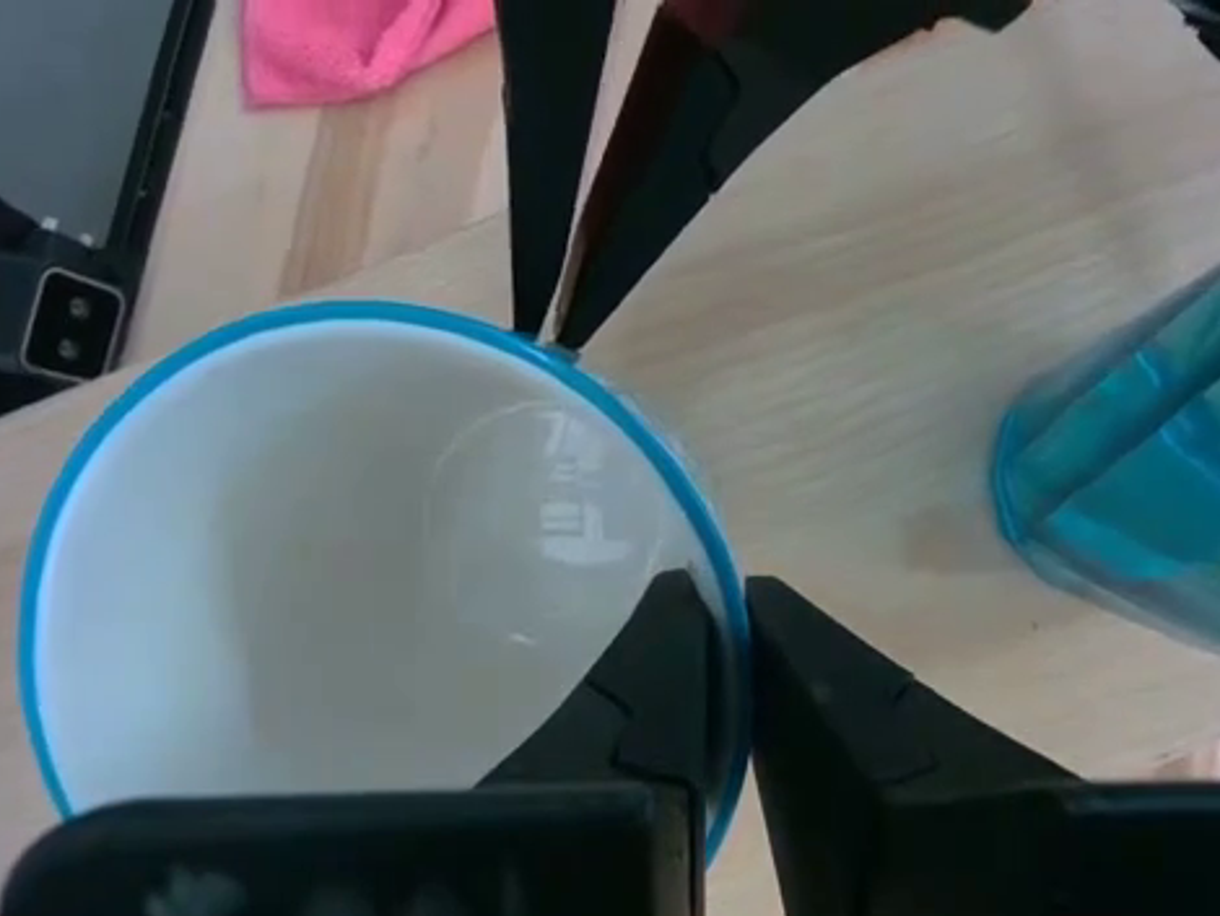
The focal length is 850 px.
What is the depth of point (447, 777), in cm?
13.1
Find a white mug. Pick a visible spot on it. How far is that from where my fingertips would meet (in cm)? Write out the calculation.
Where the fingertips would meet: pixel (741, 612), depth ≈ 10.9 cm
White mug: pixel (372, 515), depth ≈ 13.6 cm
Forward = object depth − fingertip depth = 13.6 − 10.9 = 2.7 cm
Right of the fingertips ≈ -5.7 cm
Down from the fingertips ≈ -1.1 cm
Total distance = √(forward² + right² + down²) = √(2.7² + (-5.7)² + (-1.1)²) = 6.4 cm
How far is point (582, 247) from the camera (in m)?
0.134
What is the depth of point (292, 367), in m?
0.107
